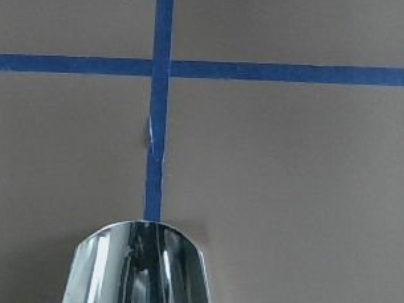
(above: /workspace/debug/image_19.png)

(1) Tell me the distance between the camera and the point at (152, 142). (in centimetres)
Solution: 35.7
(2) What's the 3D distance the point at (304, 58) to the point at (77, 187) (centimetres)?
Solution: 15.1
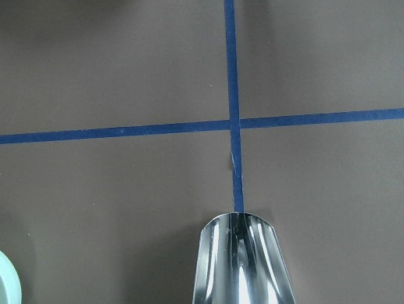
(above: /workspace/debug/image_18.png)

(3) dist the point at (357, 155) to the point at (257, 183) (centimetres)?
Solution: 10.2
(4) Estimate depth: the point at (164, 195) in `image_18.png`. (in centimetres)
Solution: 37.6
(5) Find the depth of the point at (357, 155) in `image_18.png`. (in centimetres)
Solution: 36.0
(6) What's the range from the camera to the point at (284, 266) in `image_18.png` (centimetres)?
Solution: 35.6
